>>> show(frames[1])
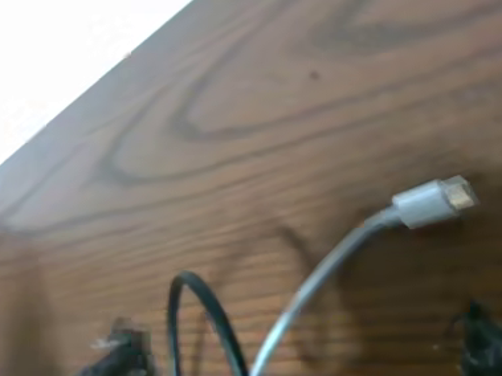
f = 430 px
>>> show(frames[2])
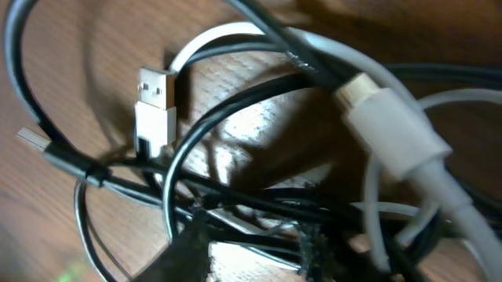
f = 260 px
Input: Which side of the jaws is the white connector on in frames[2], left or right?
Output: left
